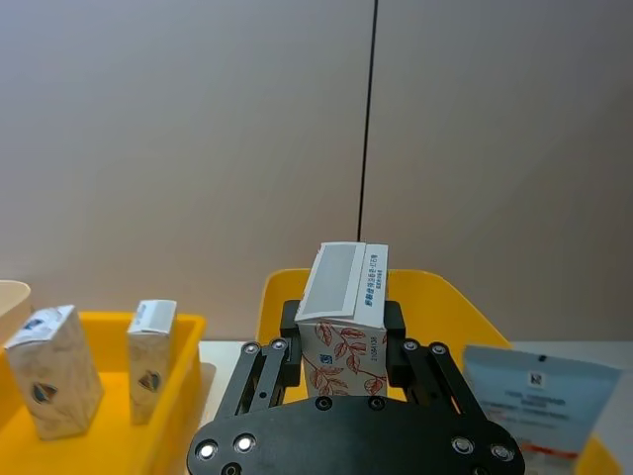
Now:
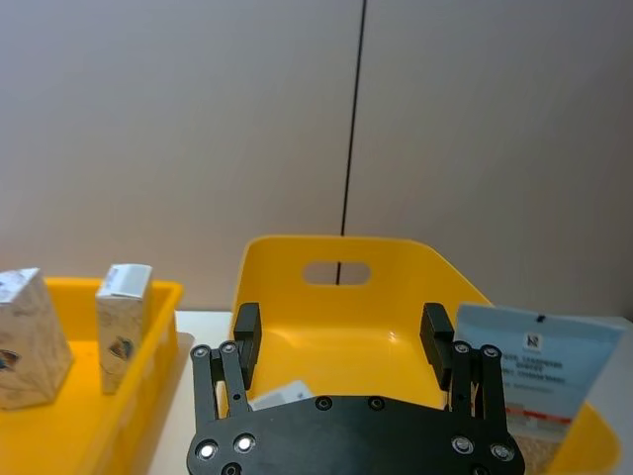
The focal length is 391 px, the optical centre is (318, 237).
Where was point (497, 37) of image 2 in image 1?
[501, 75]
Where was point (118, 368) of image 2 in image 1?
[146, 399]
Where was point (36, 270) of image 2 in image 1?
[72, 307]
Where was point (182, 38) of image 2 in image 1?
[204, 88]
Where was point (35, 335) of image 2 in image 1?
[71, 369]
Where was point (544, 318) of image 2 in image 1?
[545, 357]
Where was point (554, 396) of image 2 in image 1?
[559, 432]
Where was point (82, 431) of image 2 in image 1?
[113, 461]
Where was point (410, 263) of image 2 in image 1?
[424, 293]
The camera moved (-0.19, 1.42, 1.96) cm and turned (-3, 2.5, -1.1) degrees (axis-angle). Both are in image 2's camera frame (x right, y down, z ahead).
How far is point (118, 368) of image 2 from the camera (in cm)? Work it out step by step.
Match in image 1: (146, 399)
Lens distortion: small
Corrected for the turn = (146, 399) rotated by (3, -2.5, 1.1) degrees = (126, 375)
Shift in x = 126 - 118 = 8 px, too small to triangulate
Estimated depth ≈ 33.2 cm
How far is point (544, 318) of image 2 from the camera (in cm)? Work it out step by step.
Match in image 1: (545, 357)
Lens distortion: small
Corrected for the turn = (545, 357) rotated by (3, -2.5, 1.1) degrees = (518, 336)
Shift in x = 518 - 544 = -26 px
Pixels from centre = 518 - 318 = 200 px
Depth = (focal length · move right - pixels from centre · move ahead) / shift = (391 · (-0.19) - 200 · 1.96) / (-26) = (-74.29 - 392) / (-26) = -466.29 / (-26) = 17.9 cm
